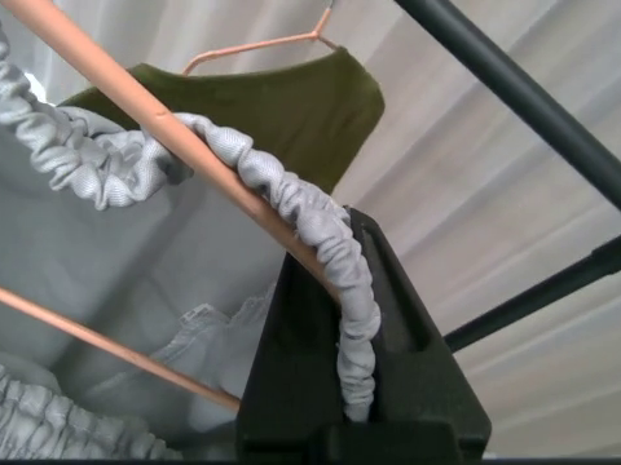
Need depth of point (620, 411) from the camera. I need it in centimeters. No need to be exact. about 116 centimeters
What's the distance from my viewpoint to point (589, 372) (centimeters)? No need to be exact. about 114 centimeters
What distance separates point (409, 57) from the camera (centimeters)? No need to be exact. about 90 centimeters
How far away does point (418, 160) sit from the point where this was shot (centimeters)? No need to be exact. about 100 centimeters
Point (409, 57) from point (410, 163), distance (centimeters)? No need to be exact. about 24 centimeters
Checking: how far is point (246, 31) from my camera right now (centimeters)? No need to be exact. about 103 centimeters
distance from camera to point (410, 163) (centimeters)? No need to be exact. about 102 centimeters
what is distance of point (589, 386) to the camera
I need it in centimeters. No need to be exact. about 116 centimeters
